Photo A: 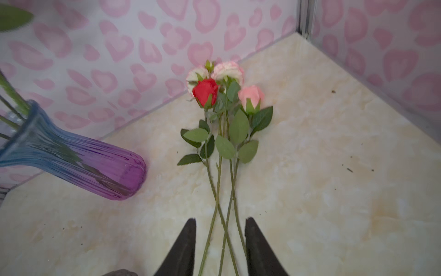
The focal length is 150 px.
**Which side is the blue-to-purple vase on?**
left

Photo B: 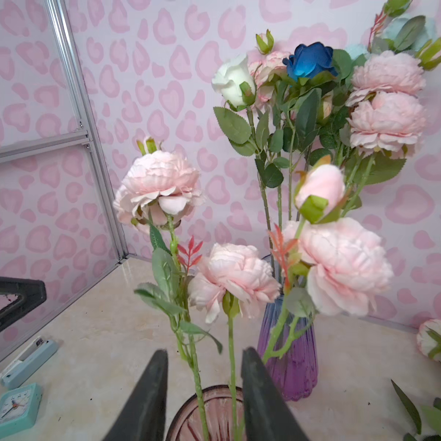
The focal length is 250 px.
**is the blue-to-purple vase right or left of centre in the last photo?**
right

